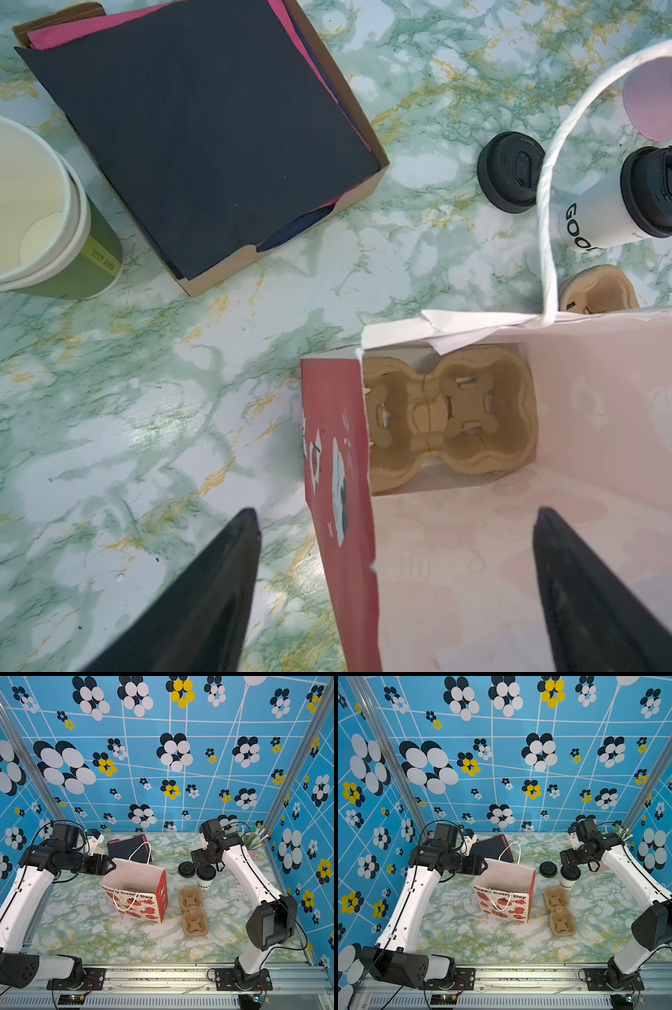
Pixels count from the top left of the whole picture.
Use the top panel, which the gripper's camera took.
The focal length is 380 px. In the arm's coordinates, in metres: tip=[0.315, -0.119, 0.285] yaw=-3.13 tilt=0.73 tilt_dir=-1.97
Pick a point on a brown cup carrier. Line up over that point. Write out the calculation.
Brown cup carrier: at (451, 413)
Spot straight below the gripper: (356, 495)
Gap right in the image ≈ 0.143 m
Gap up in the image ≈ 0.013 m
Image right, in the arm's axes = (cos(yaw), sin(yaw)) = (cos(-3.13), sin(-3.13)) = (-1.000, -0.012)
Image up, in the arm's axes = (-sin(yaw), cos(yaw)) = (0.012, -1.000)
Move = gap right × image right + gap up × image up = 0.143 × (-1.000, -0.012) + 0.013 × (0.012, -1.000) = (-0.143, -0.015) m
Goal = tip + move = (0.315, -0.119) + (-0.143, -0.015) = (0.172, -0.134) m
Length of the move = √((-0.143)² + (-0.015)²) = 0.144 m
Lined up before the move (within 0.02 m)? 0.144 ≥ 0.02, so no
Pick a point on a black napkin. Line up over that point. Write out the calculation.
Black napkin: at (193, 138)
Spot straight below the gripper: (356, 495)
Gap right in the image ≈ -0.092 m
Gap up in the image ≈ 0.224 m
Image right, in the arm's axes = (cos(yaw), sin(yaw)) = (cos(-3.13), sin(-3.13)) = (-1.000, -0.012)
Image up, in the arm's axes = (-sin(yaw), cos(yaw)) = (0.012, -1.000)
Move = gap right × image right + gap up × image up = -0.092 × (-1.000, -0.012) + 0.224 × (0.012, -1.000) = (0.095, -0.223) m
Goal = tip + move = (0.315, -0.119) + (0.095, -0.223) = (0.410, -0.342) m
Length of the move = √(0.095² + (-0.223)²) = 0.242 m
Lined up before the move (within 0.02 m)? 0.242 ≥ 0.02, so no
